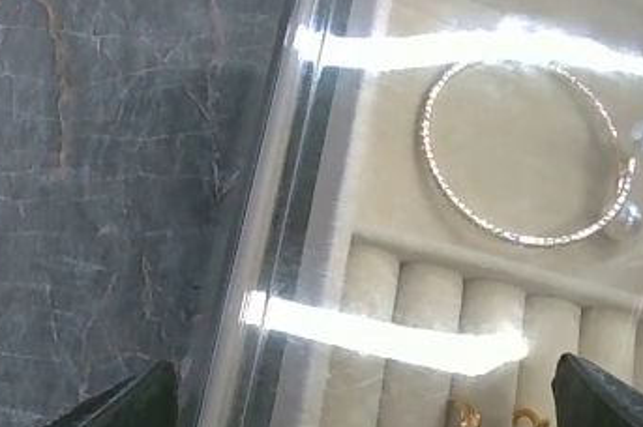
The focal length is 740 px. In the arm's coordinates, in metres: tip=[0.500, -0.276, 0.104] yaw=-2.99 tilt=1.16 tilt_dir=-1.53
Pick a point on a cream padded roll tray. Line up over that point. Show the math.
Cream padded roll tray: at (480, 70)
Where the gripper would land: (361, 380)
Gap right in the image ≈ 0.034 m
Gap up in the image ≈ 0.083 m
Image right, in the arm's axes = (cos(yaw), sin(yaw)) = (cos(-2.99), sin(-2.99)) = (-0.989, -0.151)
Image up, in the arm's axes = (-sin(yaw), cos(yaw)) = (0.151, -0.989)
Move = gap right * image right + gap up * image up = 0.034 * (-0.989, -0.151) + 0.083 * (0.151, -0.989) = (-0.021, -0.087) m
Goal = tip + move = (0.500, -0.276) + (-0.021, -0.087) = (0.479, -0.363) m
Length of the move = sqrt((-0.021)^2 + (-0.087)^2) = 0.089 m
Lined up already (within 0.02 m)? 0.089 >= 0.02, so no
